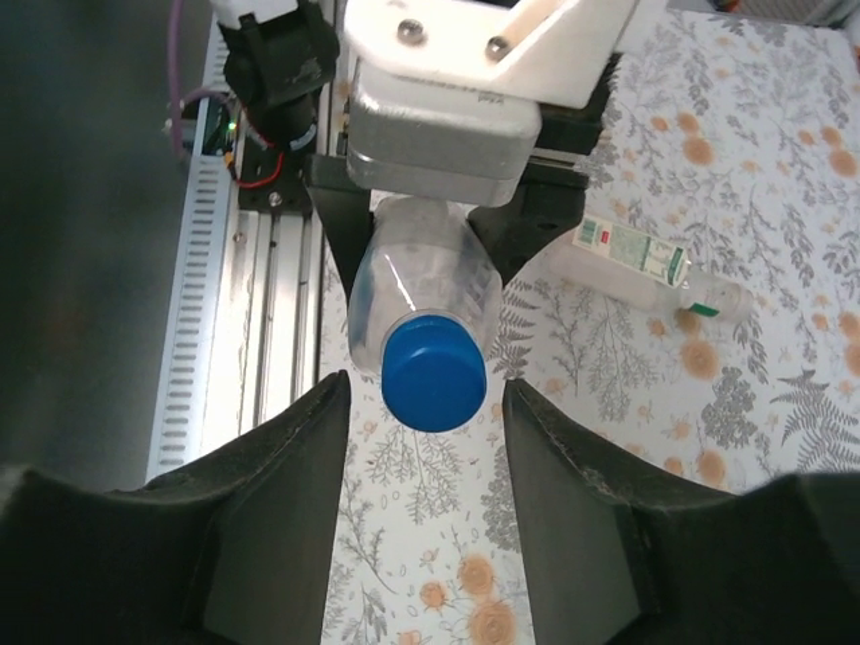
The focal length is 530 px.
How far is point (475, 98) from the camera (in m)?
0.113
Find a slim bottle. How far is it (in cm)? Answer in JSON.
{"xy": [645, 255], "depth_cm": 49.5}
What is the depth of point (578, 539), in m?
0.073
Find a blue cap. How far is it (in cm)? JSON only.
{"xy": [433, 370], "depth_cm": 14.7}
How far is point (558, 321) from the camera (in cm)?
52.6
